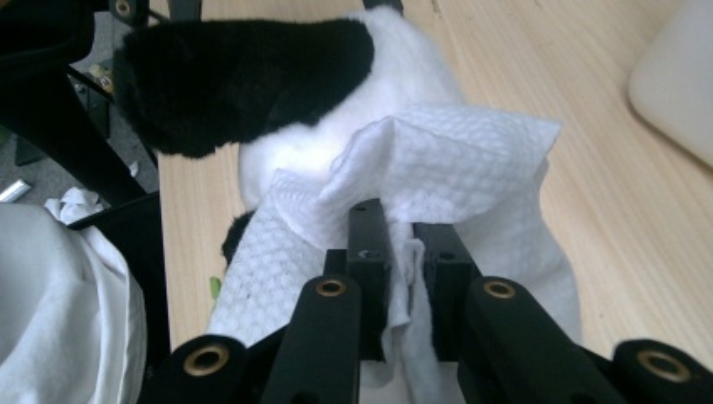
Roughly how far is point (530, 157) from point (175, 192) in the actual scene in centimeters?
25.4 cm
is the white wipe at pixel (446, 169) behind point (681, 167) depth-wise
No
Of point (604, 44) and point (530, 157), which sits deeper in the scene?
Point (604, 44)
